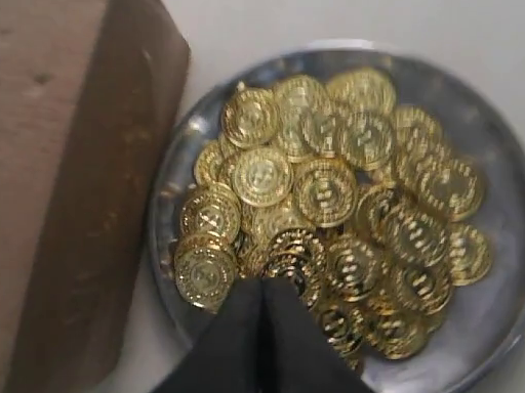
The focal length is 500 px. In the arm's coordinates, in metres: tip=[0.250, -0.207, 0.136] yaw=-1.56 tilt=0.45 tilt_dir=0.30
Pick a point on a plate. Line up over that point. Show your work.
Plate: at (511, 265)
Where the gripper would land: (302, 262)
Offset right in the image ~ 0.103 m
Offset up in the image ~ 0.000 m
Image right, in the arm's axes = (cos(yaw), sin(yaw)) = (cos(-1.56), sin(-1.56)) = (0.011, -1.000)
Image up, in the arm's axes = (-sin(yaw), cos(yaw)) = (1.000, 0.011)
Move = offset right * image right + offset up * image up = 0.103 * (0.011, -1.000) + 0.000 * (1.000, 0.011) = (0.001, -0.103) m
Goal = tip + move = (0.250, -0.207) + (0.001, -0.103) = (0.251, -0.310) m
Length of the move = sqrt(0.001**2 + (-0.103)**2) = 0.103 m
Lined up already (within 0.02 m)? 0.103 >= 0.02, so no
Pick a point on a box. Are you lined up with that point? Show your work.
Box: at (29, 184)
Where the gripper would land: (302, 262)
Offset right in the image ~ -0.095 m
Offset up in the image ~ 0.035 m
Image right, in the arm's axes = (cos(yaw), sin(yaw)) = (cos(-1.56), sin(-1.56)) = (0.011, -1.000)
Image up, in the arm's axes = (-sin(yaw), cos(yaw)) = (1.000, 0.011)
Move = offset right * image right + offset up * image up = -0.095 * (0.011, -1.000) + 0.035 * (1.000, 0.011) = (0.034, 0.095) m
Goal = tip + move = (0.250, -0.207) + (0.034, 0.095) = (0.284, -0.112) m
Length of the move = sqrt(0.034**2 + 0.095**2) = 0.101 m
Lined up (within 0.02 m)? 0.101 >= 0.02, so no
